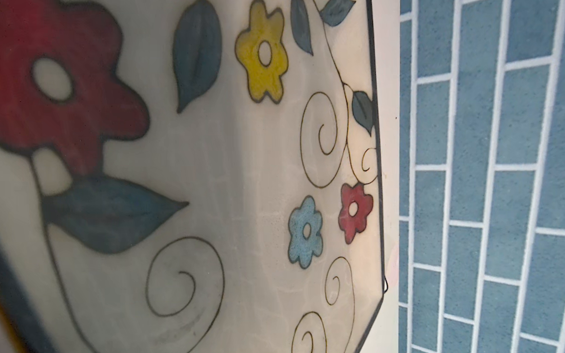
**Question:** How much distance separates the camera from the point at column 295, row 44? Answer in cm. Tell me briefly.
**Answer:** About 17.9 cm from the camera.

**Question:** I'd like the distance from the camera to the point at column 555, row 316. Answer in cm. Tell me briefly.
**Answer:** Roughly 33.1 cm.

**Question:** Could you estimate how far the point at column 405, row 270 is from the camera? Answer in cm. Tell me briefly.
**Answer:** About 41.7 cm.

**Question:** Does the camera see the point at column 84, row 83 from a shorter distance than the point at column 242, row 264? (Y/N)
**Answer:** Y.

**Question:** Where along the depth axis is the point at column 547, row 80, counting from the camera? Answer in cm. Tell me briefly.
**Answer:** 31.2 cm or so.

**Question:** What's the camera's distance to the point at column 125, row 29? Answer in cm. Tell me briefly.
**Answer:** Somewhere near 10.1 cm.

